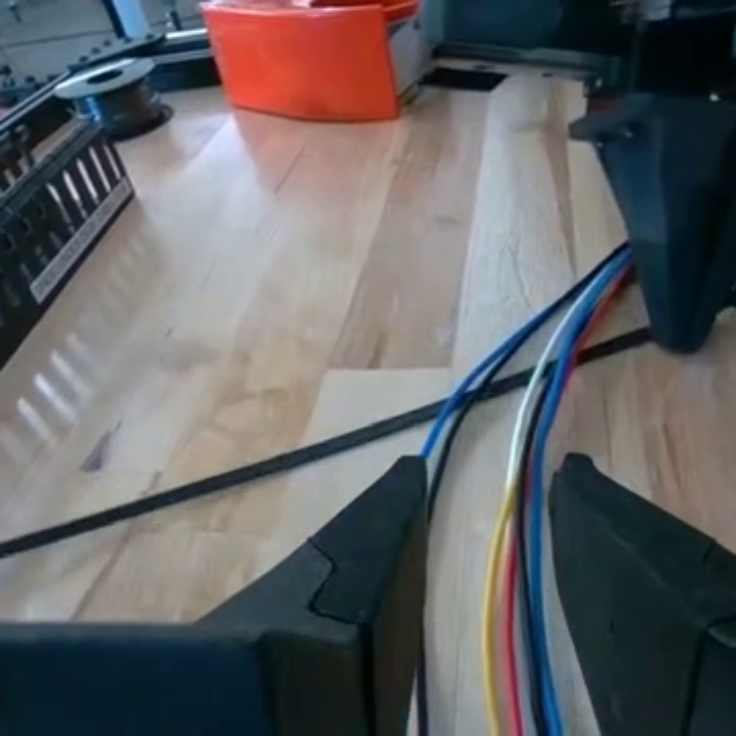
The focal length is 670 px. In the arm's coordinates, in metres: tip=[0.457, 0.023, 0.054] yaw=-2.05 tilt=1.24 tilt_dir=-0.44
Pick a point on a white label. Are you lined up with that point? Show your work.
White label: pixel (46, 283)
Where the gripper would land if lowered straight down: (507, 669)
Offset right in the picture ≈ -0.188 m
Offset up in the picture ≈ 0.183 m
Picture right, in the arm's axes = (cos(yaw), sin(yaw)) = (cos(-2.05), sin(-2.05)) = (-0.461, -0.887)
Picture up, in the arm's axes = (-sin(yaw), cos(yaw)) = (0.887, -0.461)
Move = offset right × picture right + offset up × picture up = -0.188 × (-0.461, -0.887) + 0.183 × (0.887, -0.461) = (0.249, 0.082) m
New position = tip + move = (0.457, 0.023) + (0.249, 0.082) = (0.706, 0.105) m
Length of the move = √(0.249² + 0.082²) = 0.262 m
Lined up (within 0.02 m)? 0.262 ≥ 0.02, so no
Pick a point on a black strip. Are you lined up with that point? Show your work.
Black strip: pixel (287, 461)
Where the gripper would land if lowered straight down: (507, 669)
Offset right in the picture ≈ -0.061 m
Offset up in the picture ≈ 0.070 m
Picture right, in the arm's axes = (cos(yaw), sin(yaw)) = (cos(-2.05), sin(-2.05)) = (-0.461, -0.887)
Picture up, in the arm's axes = (-sin(yaw), cos(yaw)) = (0.887, -0.461)
Move = offset right × picture right + offset up × picture up = -0.061 × (-0.461, -0.887) + 0.070 × (0.887, -0.461) = (0.090, 0.022) m
New position = tip + move = (0.457, 0.023) + (0.090, 0.022) = (0.547, 0.045) m
Length of the move = √(0.090² + 0.022²) = 0.093 m
Lined up (within 0.02 m)? 0.093 ≥ 0.02, so no
